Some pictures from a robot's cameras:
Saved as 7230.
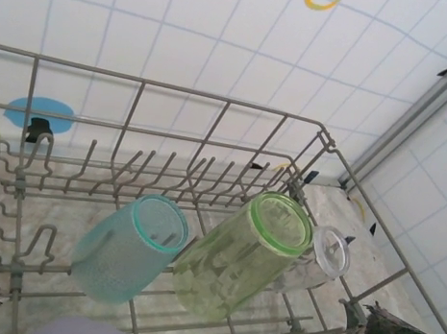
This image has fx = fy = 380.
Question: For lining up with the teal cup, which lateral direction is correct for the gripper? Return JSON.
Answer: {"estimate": "left"}

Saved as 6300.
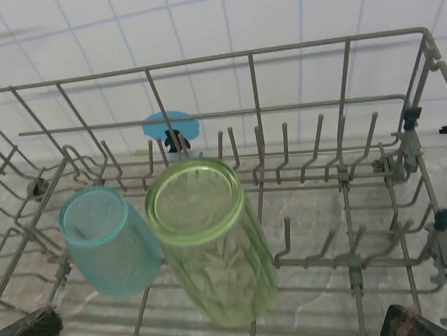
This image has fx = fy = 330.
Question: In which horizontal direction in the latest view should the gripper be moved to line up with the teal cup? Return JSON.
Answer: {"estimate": "left"}

